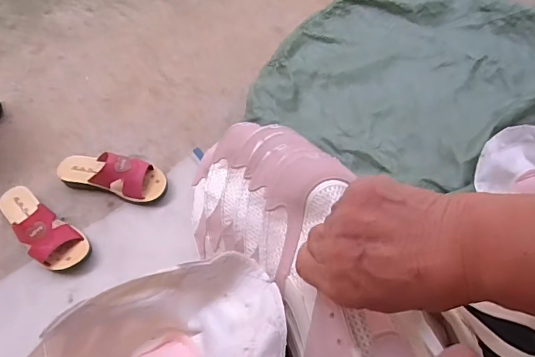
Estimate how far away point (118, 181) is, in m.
0.868
